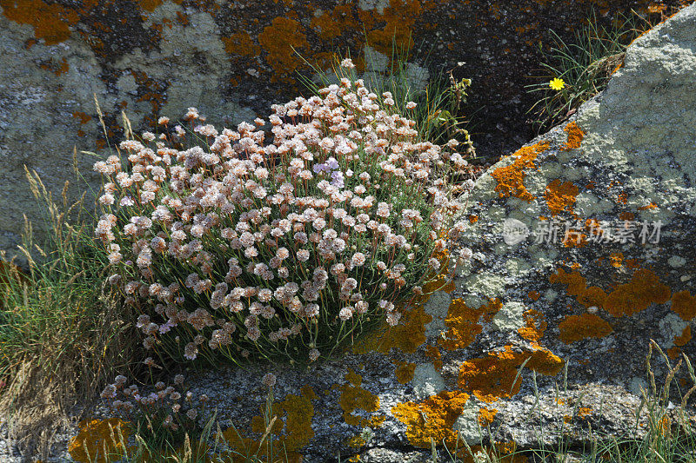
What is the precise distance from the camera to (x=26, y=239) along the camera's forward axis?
376 centimetres

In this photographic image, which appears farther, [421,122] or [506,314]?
[421,122]

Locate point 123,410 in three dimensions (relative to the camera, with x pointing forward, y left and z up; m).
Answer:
(3.07, 1.37, -1.09)

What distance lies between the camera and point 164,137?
380cm

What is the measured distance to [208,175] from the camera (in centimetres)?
371

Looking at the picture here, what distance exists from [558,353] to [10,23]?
468 centimetres

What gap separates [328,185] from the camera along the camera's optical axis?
3.02 m

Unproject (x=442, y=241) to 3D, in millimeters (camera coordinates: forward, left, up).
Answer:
(3199, -599, -61)

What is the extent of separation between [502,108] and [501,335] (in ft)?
7.56

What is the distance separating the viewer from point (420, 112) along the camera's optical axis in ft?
14.6

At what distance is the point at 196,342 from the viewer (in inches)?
115

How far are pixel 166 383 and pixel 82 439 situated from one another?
558mm

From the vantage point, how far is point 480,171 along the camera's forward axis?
423 centimetres

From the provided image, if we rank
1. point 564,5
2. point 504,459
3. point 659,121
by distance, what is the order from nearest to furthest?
1. point 504,459
2. point 659,121
3. point 564,5

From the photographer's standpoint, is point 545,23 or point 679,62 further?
point 545,23

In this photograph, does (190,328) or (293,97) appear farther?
(293,97)

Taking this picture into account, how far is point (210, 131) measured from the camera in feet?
11.8

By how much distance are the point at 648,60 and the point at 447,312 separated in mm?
2259

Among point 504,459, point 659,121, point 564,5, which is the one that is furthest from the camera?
point 564,5

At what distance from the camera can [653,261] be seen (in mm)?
3127

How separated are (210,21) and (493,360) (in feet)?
11.5

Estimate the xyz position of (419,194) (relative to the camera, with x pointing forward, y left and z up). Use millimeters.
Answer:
(3516, -501, 261)

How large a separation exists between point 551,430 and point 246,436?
175 cm
